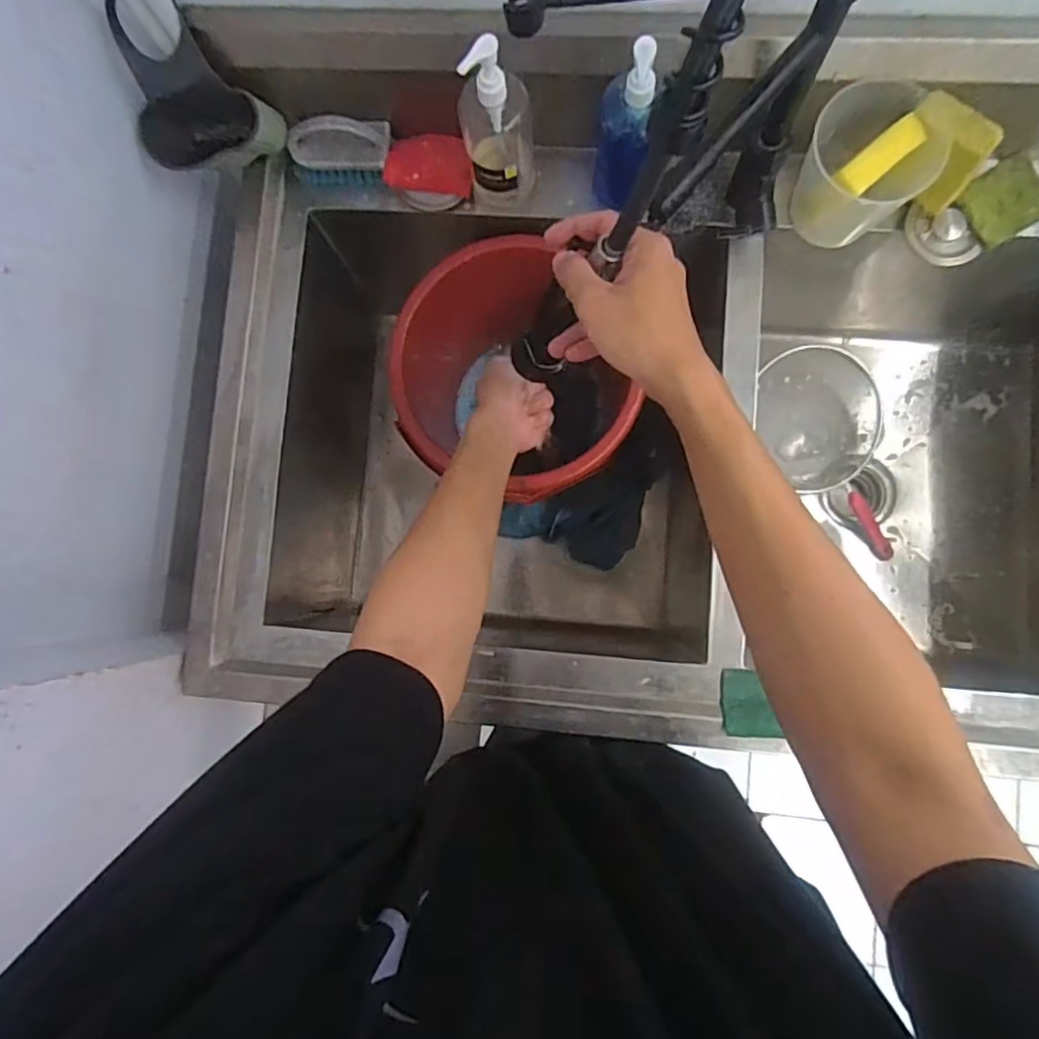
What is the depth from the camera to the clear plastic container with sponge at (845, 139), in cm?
63.8
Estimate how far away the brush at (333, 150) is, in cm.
70.9
